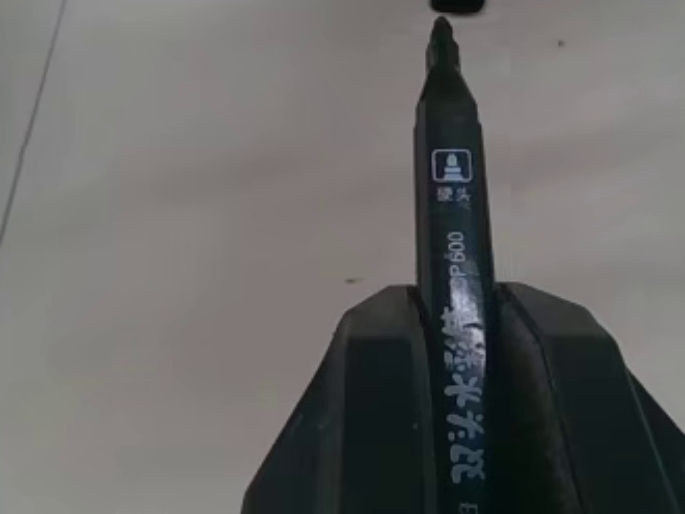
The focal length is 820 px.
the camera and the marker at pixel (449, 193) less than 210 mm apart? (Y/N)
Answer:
Y
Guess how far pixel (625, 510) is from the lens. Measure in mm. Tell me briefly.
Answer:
The camera sees pixel (625, 510) at a depth of 60 mm.
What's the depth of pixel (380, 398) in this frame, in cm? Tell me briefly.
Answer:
Pixel (380, 398) has a depth from the camera of 6.9 cm.
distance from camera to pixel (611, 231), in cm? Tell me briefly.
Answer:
Along the camera's viewing axis, pixel (611, 231) is 18.3 cm out.
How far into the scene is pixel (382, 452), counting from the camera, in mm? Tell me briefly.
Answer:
From the lens, pixel (382, 452) is about 64 mm away.
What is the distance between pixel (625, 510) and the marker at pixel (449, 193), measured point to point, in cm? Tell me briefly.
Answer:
A string stretched from pixel (625, 510) to the marker at pixel (449, 193) would measure 4.5 cm.
